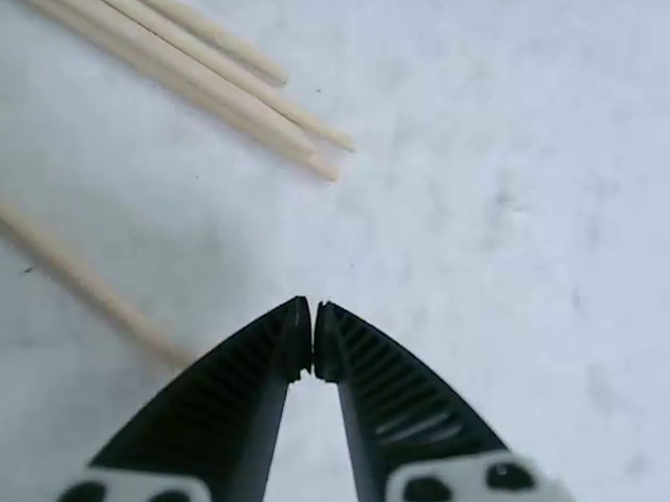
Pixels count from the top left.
What's the z-distance of the spot at x=209, y=337 from the camera?
A) 17.4 centimeters
B) 10.2 centimeters
C) 29.7 centimeters
A)
i need the depth for the spot at x=104, y=66
A) 18.3 centimeters
B) 8.8 centimeters
C) 79.3 centimeters
D) 38.1 centimeters
A)
Is the spot at x=188, y=98 more in the foreground than the spot at x=171, y=438?
A) Yes
B) No
B)
